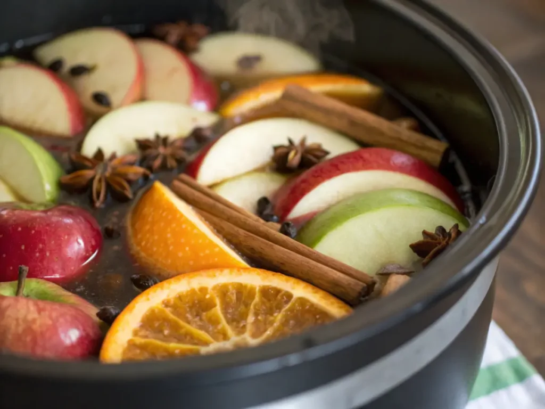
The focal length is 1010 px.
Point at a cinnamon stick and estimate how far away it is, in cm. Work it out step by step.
Pixel: (266, 232)
Opposite edges: (171, 186), (373, 285)
Apparent size = √((373 - 171)² + (285 - 186)²) = 225 px
Actual size ≈ 7.7 cm
Distance = focal length · actual size / apparent size = 1010 · 7.7 / 225 = 34.6 cm
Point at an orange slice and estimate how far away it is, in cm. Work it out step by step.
Pixel: (216, 314)
Opposite edges: (109, 332), (346, 305)
Apparent size = √((346 - 109)² + (332 - 305)²) = 239 px
Actual size ≈ 7.2 cm
Distance = focal length · actual size / apparent size = 1010 · 7.2 / 239 = 30.4 cm
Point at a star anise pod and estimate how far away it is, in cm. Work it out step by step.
Pixel: (103, 176)
Opposite edges: (60, 178), (149, 174)
Apparent size = √((149 - 60)² + (178 - 174)²) = 89 px
Actual size ≈ 3.3 cm
Distance = focal length · actual size / apparent size = 1010 · 3.3 / 89 = 37.4 cm
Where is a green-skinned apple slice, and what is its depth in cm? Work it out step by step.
Pixel: (379, 228)
Opposite edges: (300, 241), (460, 213)
Apparent size = √((460 - 300)² + (241 - 213)²) = 162 px
Actual size ≈ 5.4 cm
Distance = focal length · actual size / apparent size = 1010 · 5.4 / 162 = 33.7 cm
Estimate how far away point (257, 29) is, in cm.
46.9
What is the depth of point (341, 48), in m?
0.453
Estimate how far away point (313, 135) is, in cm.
39.5
